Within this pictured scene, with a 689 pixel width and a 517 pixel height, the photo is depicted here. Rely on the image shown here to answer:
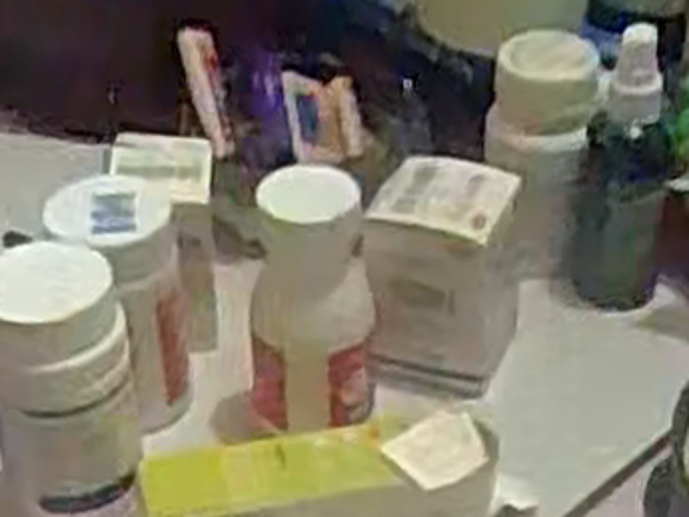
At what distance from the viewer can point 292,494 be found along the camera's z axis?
1.849 feet

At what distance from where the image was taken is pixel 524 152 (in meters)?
0.692

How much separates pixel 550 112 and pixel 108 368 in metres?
0.242

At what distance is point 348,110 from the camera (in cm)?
80.1

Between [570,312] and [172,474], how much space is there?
21.7 cm

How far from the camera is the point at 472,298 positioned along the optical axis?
0.626 meters

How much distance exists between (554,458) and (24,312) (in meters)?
0.302

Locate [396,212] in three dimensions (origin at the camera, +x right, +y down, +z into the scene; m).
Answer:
(0.021, -0.018, 0.629)

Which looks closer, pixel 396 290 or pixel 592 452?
pixel 396 290

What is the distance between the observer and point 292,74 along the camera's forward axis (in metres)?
0.781

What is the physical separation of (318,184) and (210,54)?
0.174m

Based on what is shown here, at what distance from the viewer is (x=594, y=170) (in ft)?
2.234

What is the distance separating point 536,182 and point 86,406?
0.778ft

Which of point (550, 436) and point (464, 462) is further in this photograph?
point (550, 436)

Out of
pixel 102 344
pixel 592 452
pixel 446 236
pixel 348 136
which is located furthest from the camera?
pixel 348 136

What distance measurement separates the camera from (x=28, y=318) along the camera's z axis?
532 millimetres

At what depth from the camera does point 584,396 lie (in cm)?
71.9

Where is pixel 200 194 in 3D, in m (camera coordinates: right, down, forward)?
(-0.059, -0.026, 0.646)

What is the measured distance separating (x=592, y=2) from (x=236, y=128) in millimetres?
193

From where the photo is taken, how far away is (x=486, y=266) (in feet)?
2.041

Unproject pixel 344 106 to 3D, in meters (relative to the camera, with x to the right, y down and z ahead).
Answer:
(0.000, -0.077, 0.798)

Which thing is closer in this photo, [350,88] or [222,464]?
[222,464]

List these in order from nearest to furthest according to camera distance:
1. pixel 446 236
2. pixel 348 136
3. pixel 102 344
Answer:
1. pixel 102 344
2. pixel 446 236
3. pixel 348 136
